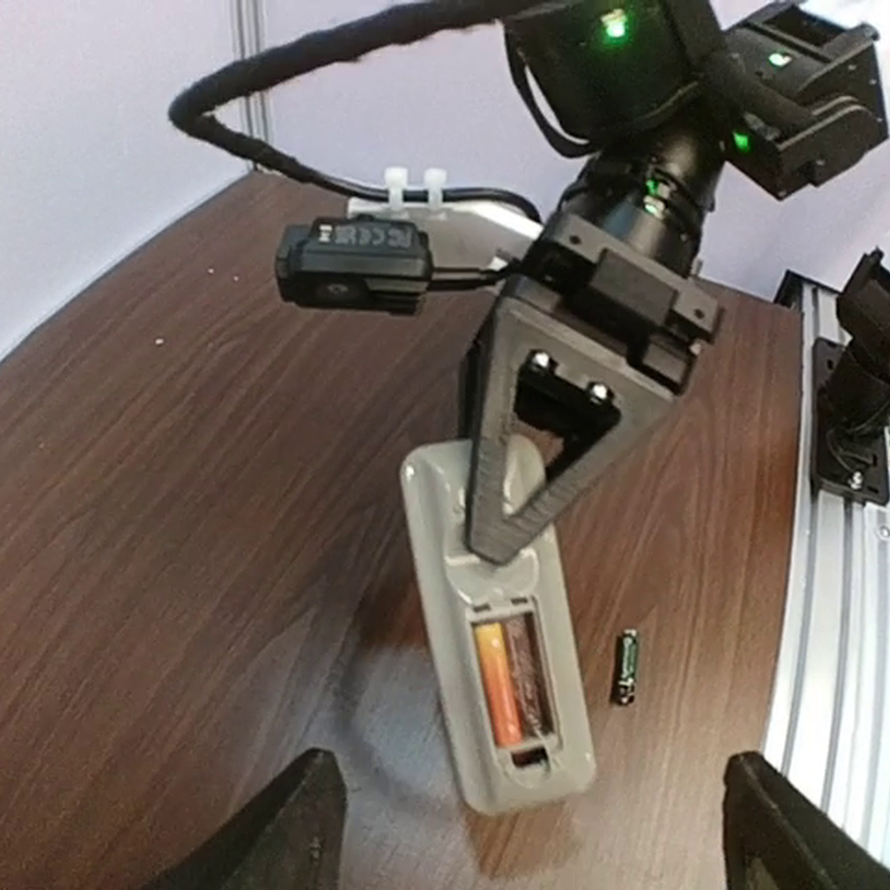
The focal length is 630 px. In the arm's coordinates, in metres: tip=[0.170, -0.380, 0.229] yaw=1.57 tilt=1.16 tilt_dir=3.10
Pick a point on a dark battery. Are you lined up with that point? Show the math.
Dark battery: at (623, 696)
Spot straight below the gripper: (489, 876)
Error right in the image ≈ 0.071 m
Error up in the image ≈ 0.099 m
Image right, in the arm's axes = (cos(yaw), sin(yaw)) = (cos(1.57), sin(1.57)) = (0.001, 1.000)
Image up, in the arm's axes = (-sin(yaw), cos(yaw)) = (-1.000, 0.001)
Move = error right × image right + error up × image up = 0.071 × (0.001, 1.000) + 0.099 × (-1.000, 0.001) = (-0.099, 0.071) m
New position = tip + move = (0.170, -0.380) + (-0.099, 0.071) = (0.071, -0.309) m
Distance to move = √((-0.099)² + 0.071²) = 0.122 m
Lined up (within 0.02 m)? 0.122 ≥ 0.02, so no
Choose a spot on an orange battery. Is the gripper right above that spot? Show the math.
Orange battery: at (492, 638)
Spot straight below the gripper: (489, 876)
Error right in the image ≈ -0.005 m
Error up in the image ≈ 0.066 m
Image right, in the arm's axes = (cos(yaw), sin(yaw)) = (cos(1.57), sin(1.57)) = (0.001, 1.000)
Image up, in the arm's axes = (-sin(yaw), cos(yaw)) = (-1.000, 0.001)
Move = error right × image right + error up × image up = -0.005 × (0.001, 1.000) + 0.066 × (-1.000, 0.001) = (-0.066, -0.005) m
New position = tip + move = (0.170, -0.380) + (-0.066, -0.005) = (0.104, -0.385) m
Distance to move = √((-0.066)² + (-0.005)²) = 0.066 m
Lined up (within 0.02 m)? 0.066 ≥ 0.02, so no
